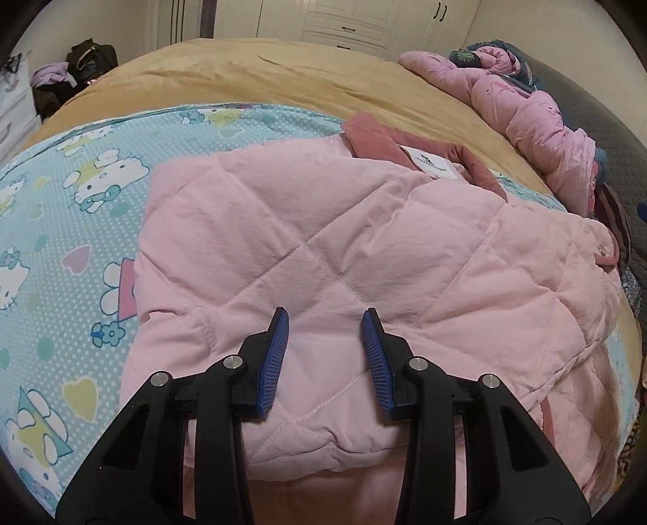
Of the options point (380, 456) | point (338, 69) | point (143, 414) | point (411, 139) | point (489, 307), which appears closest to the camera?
point (143, 414)

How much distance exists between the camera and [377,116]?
0.370 meters

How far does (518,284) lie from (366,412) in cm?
12.9

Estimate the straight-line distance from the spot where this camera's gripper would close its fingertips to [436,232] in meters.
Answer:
0.084

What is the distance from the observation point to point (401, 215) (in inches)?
5.62

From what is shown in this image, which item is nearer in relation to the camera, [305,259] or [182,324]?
[182,324]

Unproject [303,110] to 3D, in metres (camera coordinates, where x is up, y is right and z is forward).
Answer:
(0.202, -0.029, 0.298)

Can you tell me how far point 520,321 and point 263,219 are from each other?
0.544 ft

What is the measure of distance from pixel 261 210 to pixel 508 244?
0.565 feet

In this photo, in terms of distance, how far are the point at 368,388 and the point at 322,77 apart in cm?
59.4

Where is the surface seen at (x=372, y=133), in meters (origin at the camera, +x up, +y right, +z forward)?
(0.126, 0.049, 0.228)

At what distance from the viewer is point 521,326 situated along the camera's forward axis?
0.368 ft

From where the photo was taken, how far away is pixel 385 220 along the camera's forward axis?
140 millimetres

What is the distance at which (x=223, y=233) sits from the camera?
124 mm

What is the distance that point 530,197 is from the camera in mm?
373

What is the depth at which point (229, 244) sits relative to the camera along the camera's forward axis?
12.2cm

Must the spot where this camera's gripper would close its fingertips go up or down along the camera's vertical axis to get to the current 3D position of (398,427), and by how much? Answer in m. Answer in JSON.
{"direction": "down", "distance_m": 0.031}

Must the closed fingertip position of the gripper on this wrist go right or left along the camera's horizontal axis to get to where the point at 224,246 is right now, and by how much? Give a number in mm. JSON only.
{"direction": "left", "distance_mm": 52}

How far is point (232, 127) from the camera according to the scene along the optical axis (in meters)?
0.253

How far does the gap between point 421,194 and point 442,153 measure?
203 mm

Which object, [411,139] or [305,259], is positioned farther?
[411,139]

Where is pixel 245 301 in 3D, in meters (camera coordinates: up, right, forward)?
(-0.021, -0.039, 0.115)

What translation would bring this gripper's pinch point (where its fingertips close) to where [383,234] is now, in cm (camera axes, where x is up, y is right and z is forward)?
(4.8, 3.3, 0.5)

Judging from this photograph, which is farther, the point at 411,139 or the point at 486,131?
the point at 486,131

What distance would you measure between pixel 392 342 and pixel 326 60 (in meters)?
0.896

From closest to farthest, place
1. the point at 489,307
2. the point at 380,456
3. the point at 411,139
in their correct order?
the point at 380,456, the point at 489,307, the point at 411,139

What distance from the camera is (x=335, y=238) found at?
0.131 meters
